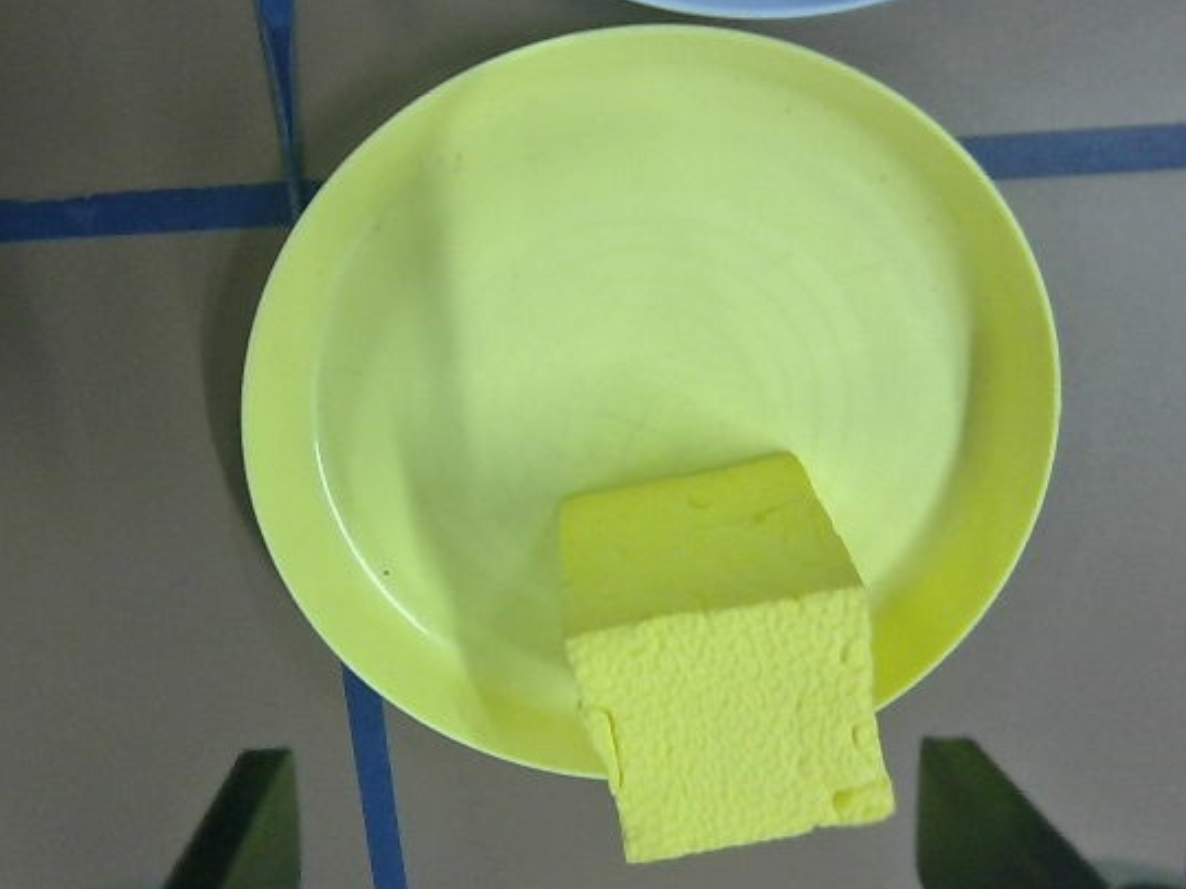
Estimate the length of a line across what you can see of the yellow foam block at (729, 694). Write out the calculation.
True span ≈ 8.3 cm
Edges: (691, 479), (756, 842)
Apparent span = √((756 - 691)² + (842 - 479)²) = 369 px
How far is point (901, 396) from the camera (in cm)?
25.1
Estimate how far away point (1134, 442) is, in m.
0.256
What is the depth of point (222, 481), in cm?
26.6
